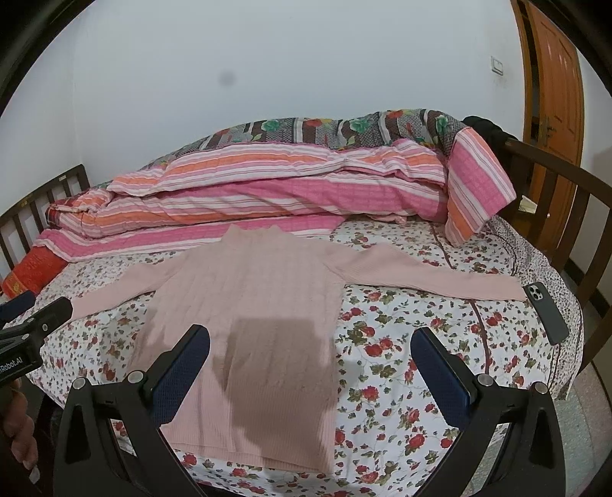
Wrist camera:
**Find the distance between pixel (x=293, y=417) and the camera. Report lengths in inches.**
9.4 inches

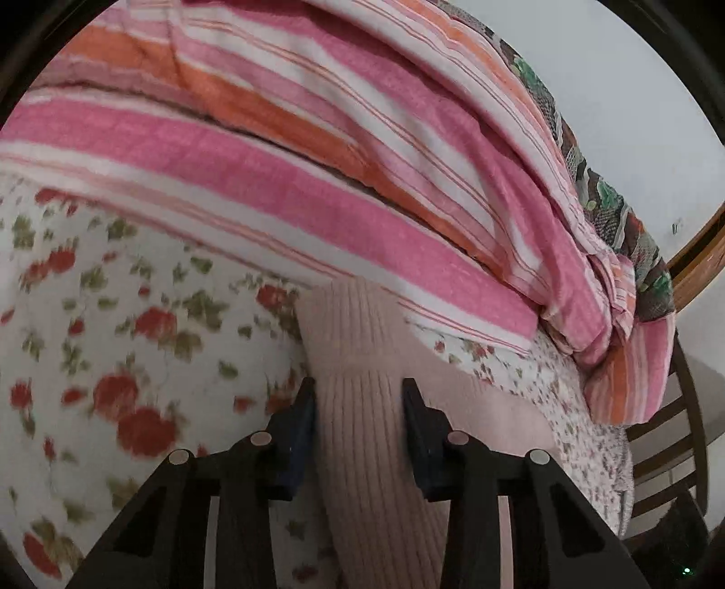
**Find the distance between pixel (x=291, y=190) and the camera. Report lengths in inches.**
6.9 inches

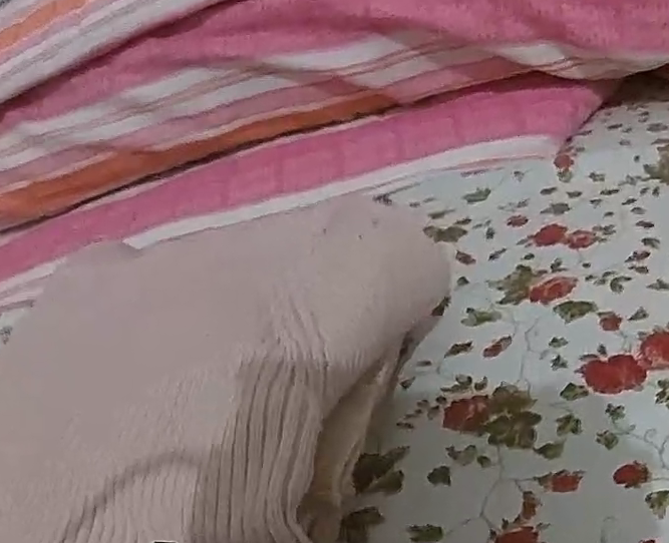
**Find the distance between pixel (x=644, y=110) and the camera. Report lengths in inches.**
14.9 inches

